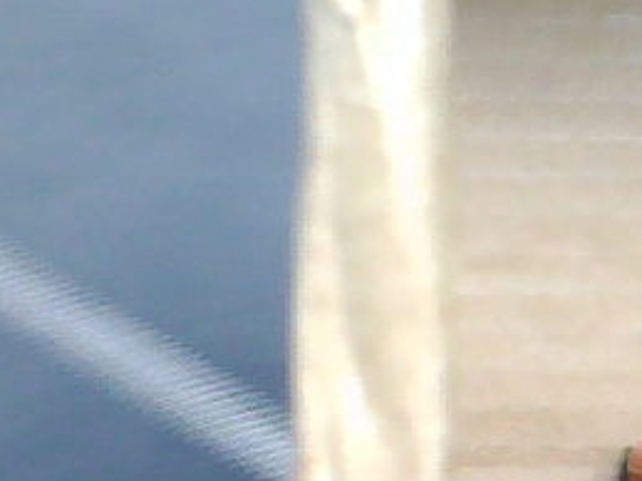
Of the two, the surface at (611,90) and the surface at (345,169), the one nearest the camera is the surface at (345,169).
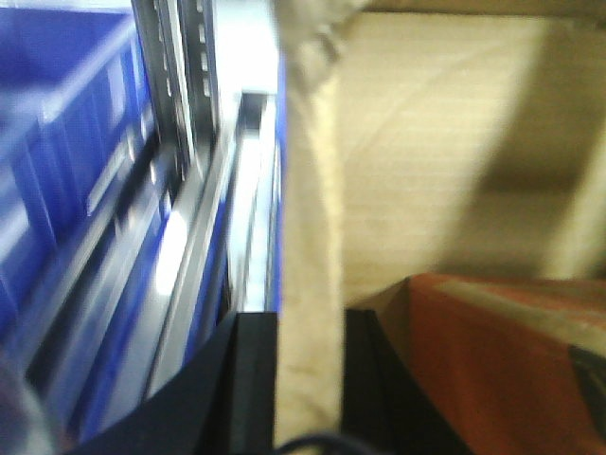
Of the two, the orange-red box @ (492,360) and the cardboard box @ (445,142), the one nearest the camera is the orange-red box.
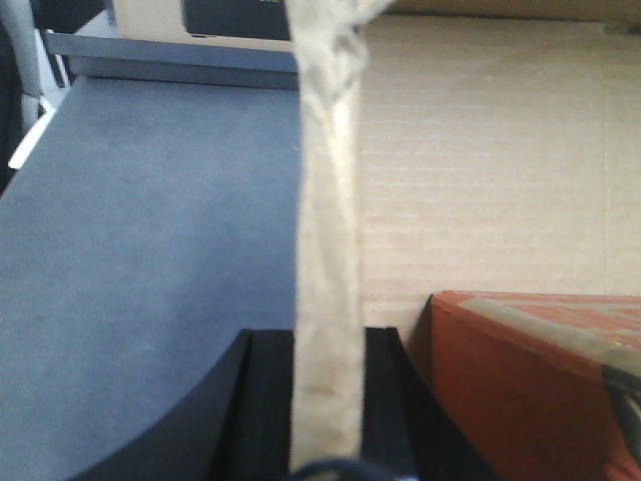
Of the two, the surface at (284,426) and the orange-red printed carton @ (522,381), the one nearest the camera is the surface at (284,426).
